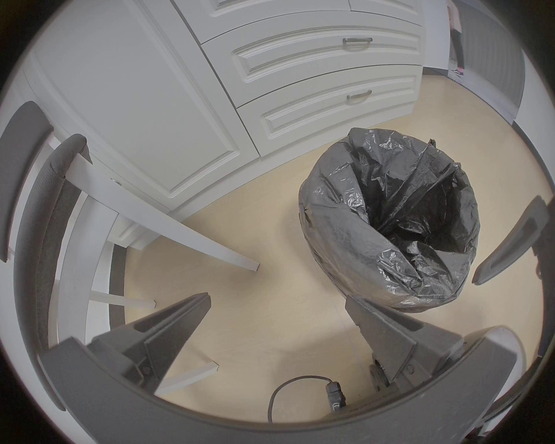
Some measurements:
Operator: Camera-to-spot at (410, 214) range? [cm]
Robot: roughly 21.5 centimetres
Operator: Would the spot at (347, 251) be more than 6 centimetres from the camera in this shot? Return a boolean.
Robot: true
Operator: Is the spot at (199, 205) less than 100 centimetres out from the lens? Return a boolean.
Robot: true
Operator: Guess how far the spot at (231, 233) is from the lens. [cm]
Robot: roughly 48.7 centimetres
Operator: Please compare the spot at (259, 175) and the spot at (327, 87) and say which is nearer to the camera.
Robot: the spot at (327, 87)
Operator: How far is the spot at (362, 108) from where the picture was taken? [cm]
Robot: roughly 41.7 centimetres
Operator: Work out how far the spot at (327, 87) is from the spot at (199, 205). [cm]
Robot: roughly 61.4 centimetres
